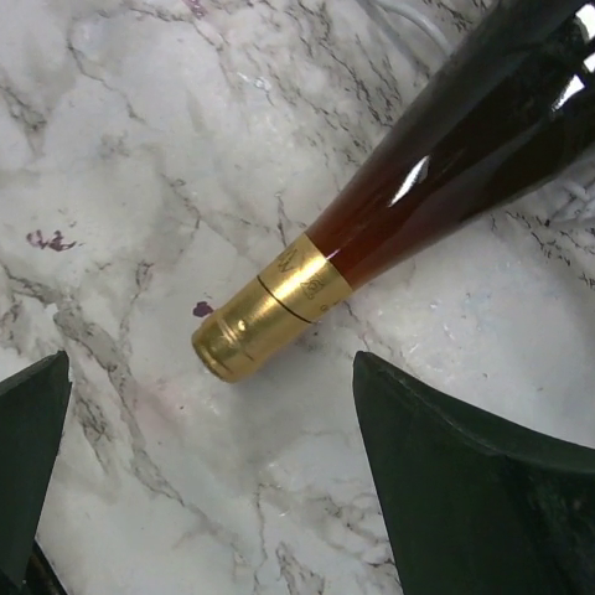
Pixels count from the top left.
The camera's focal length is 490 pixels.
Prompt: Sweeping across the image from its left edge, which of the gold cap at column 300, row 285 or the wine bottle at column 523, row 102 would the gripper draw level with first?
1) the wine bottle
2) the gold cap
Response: 2) the gold cap

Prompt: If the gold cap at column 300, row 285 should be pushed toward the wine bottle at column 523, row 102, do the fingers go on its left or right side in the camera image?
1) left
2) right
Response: 1) left

